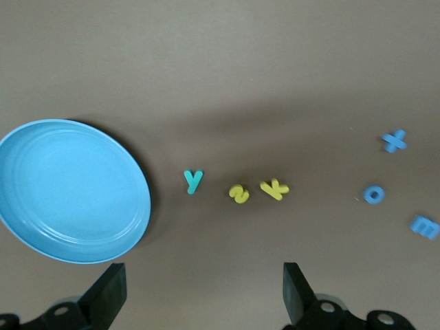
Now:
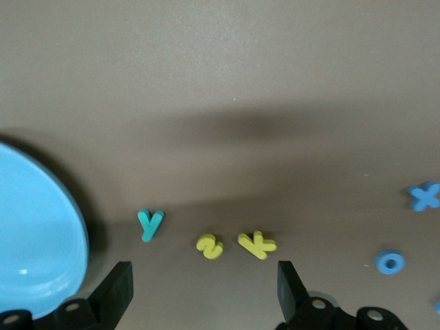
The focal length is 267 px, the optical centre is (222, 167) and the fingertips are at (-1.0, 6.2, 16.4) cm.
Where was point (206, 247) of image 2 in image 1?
[236, 194]
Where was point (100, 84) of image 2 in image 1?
[152, 76]
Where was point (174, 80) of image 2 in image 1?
[208, 69]
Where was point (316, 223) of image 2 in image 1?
[317, 168]
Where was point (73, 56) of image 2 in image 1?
[131, 56]
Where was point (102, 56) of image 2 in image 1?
[153, 54]
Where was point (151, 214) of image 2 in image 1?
[193, 172]
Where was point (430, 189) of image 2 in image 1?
[397, 134]
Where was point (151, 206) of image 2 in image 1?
[193, 166]
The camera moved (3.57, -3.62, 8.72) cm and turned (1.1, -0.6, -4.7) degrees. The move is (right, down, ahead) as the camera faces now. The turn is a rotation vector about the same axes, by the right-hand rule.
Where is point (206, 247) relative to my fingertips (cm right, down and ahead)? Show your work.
Match in image 1: (236, 194)
Lens distortion: small
Corrected for the turn = (236, 194) rotated by (-1.1, 0.6, 4.7) degrees = (236, 200)
Parallax in y = 200 - 247 = -47 px
Pixels from centre = 200 - 167 = 33 px
Depth = (focal length * move down - pixels from centre * move ahead) / parallax = (267 * (-3.62) - 33 * 8.72) / (-47) = (-966.54 - 287.76) / (-47) = -1254.3 / (-47) = 26.7 cm
Right of the camera = (x - centre x) * depth / focal length = (206 - 222) * 26.7 / 267 = -1.6 cm
Down from the camera = (y - centre y) * depth / focal length = (247 - 167) * 26.7 / 267 = 8.0 cm
Offset = (right, down, depth) - fingertips = (-1.6, 8.0, 26.7) - (-1.0, 6.2, 16.4) = (-0.6, 1.8, 10.3) cm
Between the fingers? no
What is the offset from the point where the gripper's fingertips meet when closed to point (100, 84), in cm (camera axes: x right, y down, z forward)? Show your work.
Match in image 1: (152, 76)
Lens distortion: small
Corrected for the turn = (152, 76) rotated by (-1.1, 0.6, 4.7) degrees = (163, 77)
Parallax in x = 163 - 100 = 63 px
Pixels from centre = 163 - 222 = -59 px
Depth = (focal length * move right - pixels from centre * move ahead) / parallax = (267 * 3.57 - (-59) * 8.72) / 63 = (953.19 - (-514.48)) / 63 = 1467.67 / 63 = 23.3 cm
Right of the camera = (x - centre x) * depth / focal length = (100 - 222) * 23.3 / 267 = -10.6 cm
Down from the camera = (y - centre y) * depth / focal length = (84 - 167) * 23.3 / 267 = -7.2 cm
Offset = (right, down, depth) - fingertips = (-10.6, -7.2, 23.3) - (-1.0, 6.2, 16.4) = (-9.6, -13.4, 6.9) cm
Between the fingers? no
